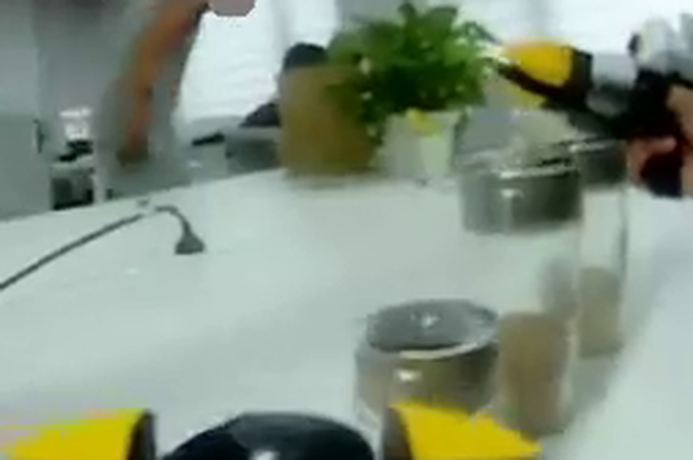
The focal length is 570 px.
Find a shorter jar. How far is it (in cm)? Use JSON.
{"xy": [425, 357], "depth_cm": 14.0}
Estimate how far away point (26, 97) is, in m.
4.983
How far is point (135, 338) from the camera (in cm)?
40.1
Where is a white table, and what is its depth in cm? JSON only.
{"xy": [12, 360], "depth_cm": 36.2}
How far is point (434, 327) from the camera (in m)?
0.154
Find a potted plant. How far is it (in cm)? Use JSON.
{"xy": [409, 80], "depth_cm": 112.6}
